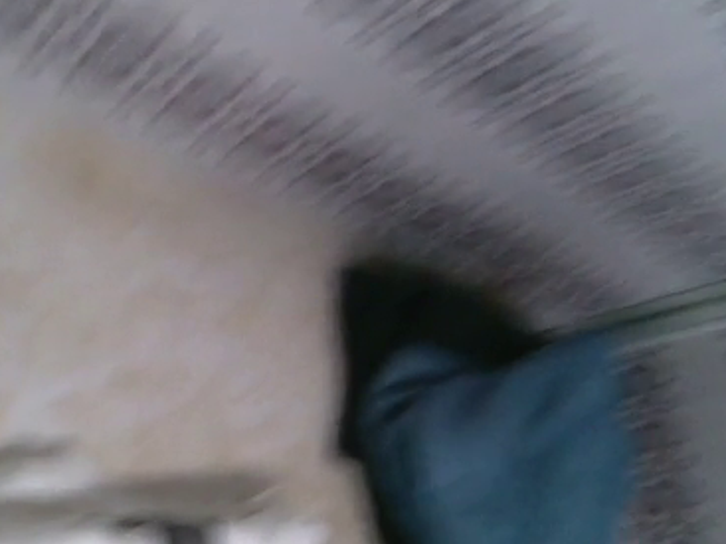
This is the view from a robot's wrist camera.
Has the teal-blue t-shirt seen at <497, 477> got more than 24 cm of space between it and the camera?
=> Yes.
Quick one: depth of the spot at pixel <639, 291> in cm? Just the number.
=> 82.4
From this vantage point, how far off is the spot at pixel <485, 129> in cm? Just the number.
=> 51.6
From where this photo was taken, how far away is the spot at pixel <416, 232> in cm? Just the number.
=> 64.3
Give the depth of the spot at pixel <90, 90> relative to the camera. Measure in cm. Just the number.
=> 42.3
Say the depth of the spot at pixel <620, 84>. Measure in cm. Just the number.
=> 48.7
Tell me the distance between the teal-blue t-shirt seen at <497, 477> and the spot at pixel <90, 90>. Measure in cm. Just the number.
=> 38.8
